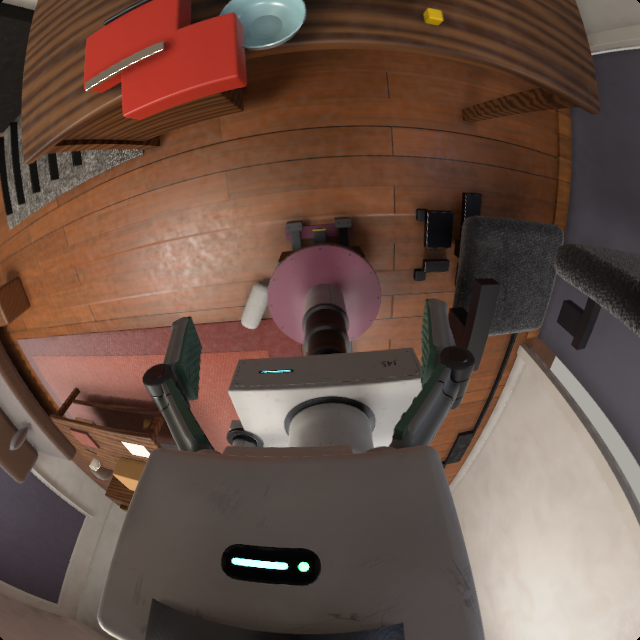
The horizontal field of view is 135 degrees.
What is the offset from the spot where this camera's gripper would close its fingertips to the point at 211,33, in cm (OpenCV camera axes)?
(-16.1, -44.9, 6.8)

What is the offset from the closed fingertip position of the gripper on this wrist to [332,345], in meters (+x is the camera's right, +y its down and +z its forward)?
(0.043, 0.068, 0.588)

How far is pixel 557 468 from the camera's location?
1053mm

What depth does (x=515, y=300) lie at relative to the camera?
32.09 inches

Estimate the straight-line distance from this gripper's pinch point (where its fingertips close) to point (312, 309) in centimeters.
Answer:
75.2

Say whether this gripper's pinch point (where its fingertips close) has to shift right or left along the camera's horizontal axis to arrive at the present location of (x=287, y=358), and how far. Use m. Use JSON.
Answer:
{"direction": "left", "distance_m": 0.060}

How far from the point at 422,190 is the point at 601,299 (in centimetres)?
100.3

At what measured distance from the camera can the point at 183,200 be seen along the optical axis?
1.11 m

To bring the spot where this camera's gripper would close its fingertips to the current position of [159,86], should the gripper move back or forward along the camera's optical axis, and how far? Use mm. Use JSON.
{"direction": "forward", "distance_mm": 108}

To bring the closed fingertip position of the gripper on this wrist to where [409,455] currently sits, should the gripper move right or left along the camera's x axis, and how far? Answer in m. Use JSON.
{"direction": "right", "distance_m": 0.029}

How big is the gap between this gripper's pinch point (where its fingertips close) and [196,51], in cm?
46.9

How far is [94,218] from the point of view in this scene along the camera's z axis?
3.606 feet

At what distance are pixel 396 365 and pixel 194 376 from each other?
17.34 inches

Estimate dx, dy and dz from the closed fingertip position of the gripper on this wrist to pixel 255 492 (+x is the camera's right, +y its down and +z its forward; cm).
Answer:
(-0.6, 3.5, -10.9)

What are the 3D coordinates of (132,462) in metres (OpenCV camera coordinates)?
(-1.429, 1.086, 1.521)

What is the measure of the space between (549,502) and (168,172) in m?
2.95

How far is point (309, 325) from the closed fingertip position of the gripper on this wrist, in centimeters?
70.5

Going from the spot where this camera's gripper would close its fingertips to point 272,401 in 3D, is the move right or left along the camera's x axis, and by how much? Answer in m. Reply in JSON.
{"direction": "left", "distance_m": 0.083}

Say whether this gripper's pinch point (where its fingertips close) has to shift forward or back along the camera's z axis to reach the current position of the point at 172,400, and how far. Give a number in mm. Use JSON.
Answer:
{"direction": "back", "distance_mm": 65}

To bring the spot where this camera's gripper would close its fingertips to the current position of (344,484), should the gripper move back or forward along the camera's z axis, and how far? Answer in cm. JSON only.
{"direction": "back", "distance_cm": 10.8}
